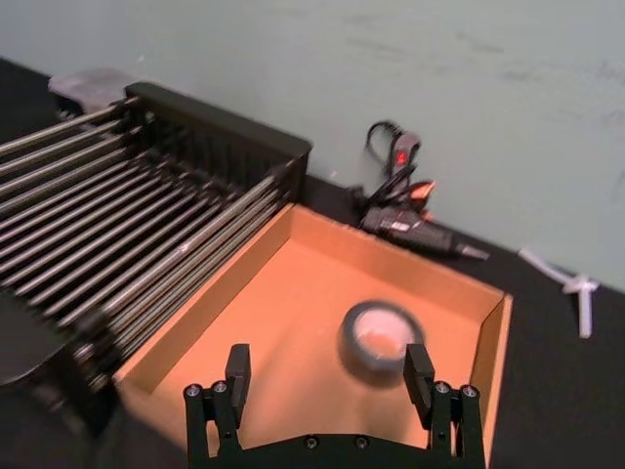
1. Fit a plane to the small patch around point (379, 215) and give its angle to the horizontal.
45 deg
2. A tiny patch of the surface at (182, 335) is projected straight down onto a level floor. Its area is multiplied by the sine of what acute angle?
0 deg
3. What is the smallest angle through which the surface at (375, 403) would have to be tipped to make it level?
0 deg
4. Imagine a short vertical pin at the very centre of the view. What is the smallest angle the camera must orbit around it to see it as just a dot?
50 deg
